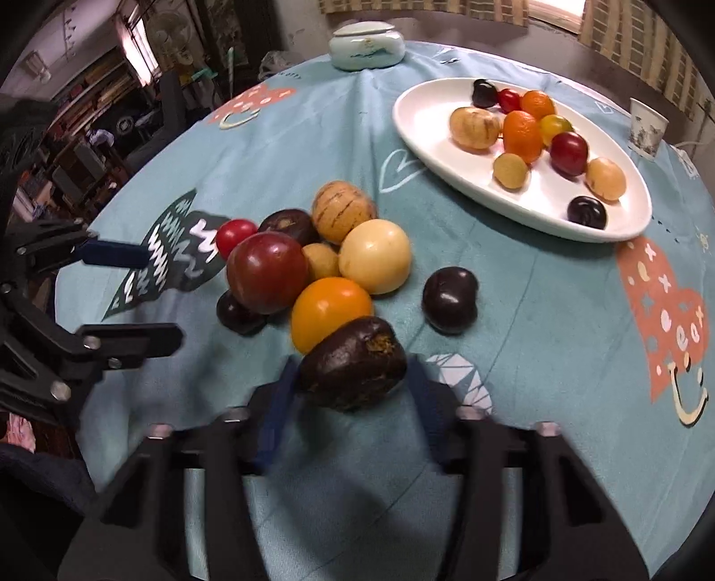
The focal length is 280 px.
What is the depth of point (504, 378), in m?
0.12
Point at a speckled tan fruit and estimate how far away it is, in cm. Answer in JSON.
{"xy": [341, 206], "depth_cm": 14.6}
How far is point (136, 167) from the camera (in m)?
1.31
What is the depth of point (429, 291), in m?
0.13
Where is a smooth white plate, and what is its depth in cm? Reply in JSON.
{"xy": [423, 110], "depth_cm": 21.9}
